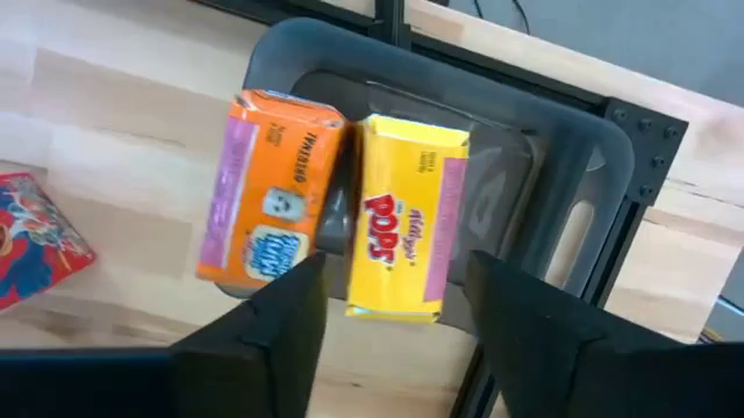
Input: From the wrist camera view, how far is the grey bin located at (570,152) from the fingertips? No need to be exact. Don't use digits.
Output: twenty centimetres
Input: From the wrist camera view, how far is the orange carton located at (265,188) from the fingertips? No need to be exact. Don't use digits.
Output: six centimetres
